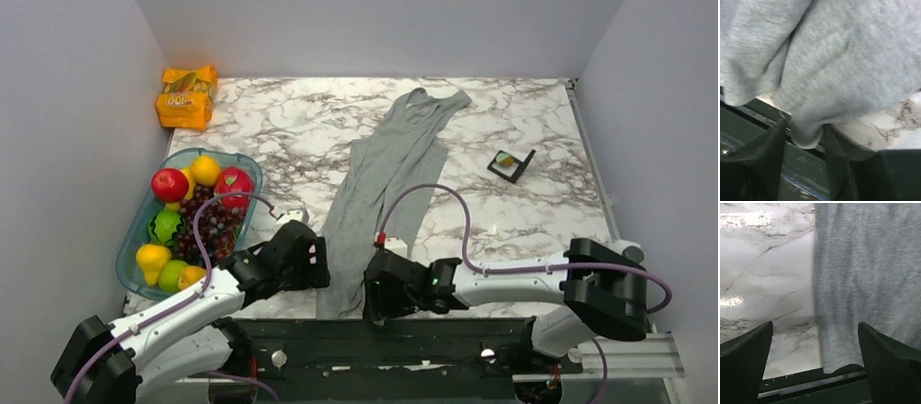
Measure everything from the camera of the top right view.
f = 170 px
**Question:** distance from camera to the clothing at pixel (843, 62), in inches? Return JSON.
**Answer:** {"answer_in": 4.5}

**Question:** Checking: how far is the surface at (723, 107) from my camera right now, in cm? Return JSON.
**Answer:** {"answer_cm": 19.9}

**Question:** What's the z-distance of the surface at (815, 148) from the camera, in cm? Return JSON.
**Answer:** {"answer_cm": 17.9}

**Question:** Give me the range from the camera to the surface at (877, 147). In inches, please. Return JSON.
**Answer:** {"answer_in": 5.7}

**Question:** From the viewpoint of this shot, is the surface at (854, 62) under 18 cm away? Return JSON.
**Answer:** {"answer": true}

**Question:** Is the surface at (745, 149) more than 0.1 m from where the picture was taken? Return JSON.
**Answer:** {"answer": false}

